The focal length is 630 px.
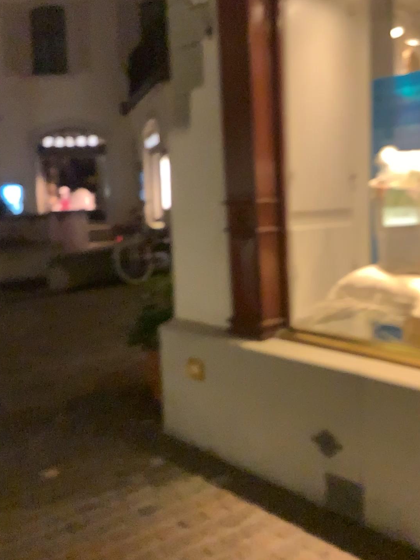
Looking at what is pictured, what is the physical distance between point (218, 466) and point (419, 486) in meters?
1.21

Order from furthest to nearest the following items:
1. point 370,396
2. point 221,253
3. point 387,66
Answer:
point 387,66, point 221,253, point 370,396

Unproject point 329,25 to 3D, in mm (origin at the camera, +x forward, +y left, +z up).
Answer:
(3608, -693, 1471)

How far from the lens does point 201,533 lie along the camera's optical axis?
2.82m

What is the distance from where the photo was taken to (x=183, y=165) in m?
3.72

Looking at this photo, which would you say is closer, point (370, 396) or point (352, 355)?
point (370, 396)

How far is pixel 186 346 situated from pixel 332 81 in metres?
1.78

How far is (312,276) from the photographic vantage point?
148 inches

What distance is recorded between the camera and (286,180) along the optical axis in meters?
3.54

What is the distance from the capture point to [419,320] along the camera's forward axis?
2.94 m

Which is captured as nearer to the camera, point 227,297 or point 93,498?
point 93,498

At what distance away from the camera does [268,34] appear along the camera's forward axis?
3366 millimetres

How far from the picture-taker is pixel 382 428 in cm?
265

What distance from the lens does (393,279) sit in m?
2.98

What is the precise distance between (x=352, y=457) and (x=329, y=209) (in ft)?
5.00

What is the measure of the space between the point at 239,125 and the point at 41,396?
262cm

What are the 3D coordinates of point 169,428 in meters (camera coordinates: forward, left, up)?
(3.86, 0.25, -0.89)

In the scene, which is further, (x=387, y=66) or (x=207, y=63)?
(x=387, y=66)

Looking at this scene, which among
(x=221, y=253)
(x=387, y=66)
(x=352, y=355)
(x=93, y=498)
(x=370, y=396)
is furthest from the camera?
(x=387, y=66)

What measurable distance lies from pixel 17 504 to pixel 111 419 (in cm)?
106

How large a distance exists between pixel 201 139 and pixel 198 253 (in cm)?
65

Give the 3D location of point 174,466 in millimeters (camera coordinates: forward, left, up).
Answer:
(3489, 189, -1007)

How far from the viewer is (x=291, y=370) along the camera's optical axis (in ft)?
9.89
